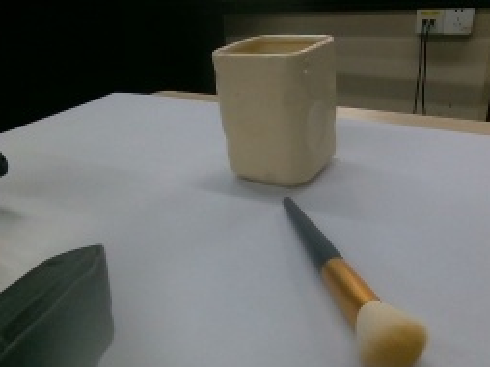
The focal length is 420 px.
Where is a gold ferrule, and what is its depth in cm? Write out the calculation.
Location: (352, 292)
Edge pixels: (334, 299), (359, 278)
Apparent span = sqrt((359 - 334)^2 + (299 - 278)^2) = 33 px
Actual span: about 1.8 cm
Depth = focal length * actual span / apparent span = 420 * 1.8 / 33 = 22.9 cm
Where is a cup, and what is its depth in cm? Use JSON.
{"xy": [274, 70], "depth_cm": 30.0}
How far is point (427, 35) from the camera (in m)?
1.364
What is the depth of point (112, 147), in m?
0.482
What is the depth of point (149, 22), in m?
1.179
